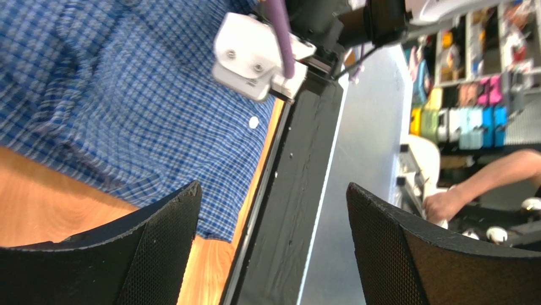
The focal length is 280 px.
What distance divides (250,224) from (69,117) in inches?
8.65

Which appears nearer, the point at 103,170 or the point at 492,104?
the point at 103,170

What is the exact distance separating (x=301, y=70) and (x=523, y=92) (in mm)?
4573

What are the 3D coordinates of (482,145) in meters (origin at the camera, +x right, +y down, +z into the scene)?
(2.696, -0.129, 3.523)

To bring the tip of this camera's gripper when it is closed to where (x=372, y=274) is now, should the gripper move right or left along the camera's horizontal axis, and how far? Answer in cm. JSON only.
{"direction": "right", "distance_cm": 4.0}

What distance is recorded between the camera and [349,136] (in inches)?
21.49

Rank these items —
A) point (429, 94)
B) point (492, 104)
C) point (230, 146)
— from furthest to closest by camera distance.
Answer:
point (429, 94) → point (492, 104) → point (230, 146)

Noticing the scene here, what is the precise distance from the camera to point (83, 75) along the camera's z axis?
17.3cm

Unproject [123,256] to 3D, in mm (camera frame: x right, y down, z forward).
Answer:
(-41, 27, 74)

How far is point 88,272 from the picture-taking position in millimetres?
60

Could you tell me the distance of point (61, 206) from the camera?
0.18 m

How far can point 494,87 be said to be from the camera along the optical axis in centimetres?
351.4

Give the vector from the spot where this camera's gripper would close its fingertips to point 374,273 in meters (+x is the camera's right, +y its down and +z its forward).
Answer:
(0.040, 0.027, -0.043)

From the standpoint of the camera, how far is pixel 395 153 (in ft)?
2.60

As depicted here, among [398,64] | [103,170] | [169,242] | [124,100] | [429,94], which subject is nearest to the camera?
[169,242]

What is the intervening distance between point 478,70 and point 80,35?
4.75 metres

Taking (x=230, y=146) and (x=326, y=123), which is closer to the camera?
(x=230, y=146)

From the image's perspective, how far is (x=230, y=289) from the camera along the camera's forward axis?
0.986ft

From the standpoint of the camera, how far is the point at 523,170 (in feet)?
2.54

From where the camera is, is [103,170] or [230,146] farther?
[230,146]

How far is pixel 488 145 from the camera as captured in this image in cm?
348.0

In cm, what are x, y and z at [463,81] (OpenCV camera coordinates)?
(264.4, -101.7, 378.6)

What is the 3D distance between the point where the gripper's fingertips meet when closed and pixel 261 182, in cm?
19.7

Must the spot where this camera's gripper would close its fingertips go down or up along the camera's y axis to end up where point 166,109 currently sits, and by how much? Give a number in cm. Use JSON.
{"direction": "up", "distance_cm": 5.6}

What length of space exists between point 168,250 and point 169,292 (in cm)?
1.7

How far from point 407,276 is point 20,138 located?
0.716 ft
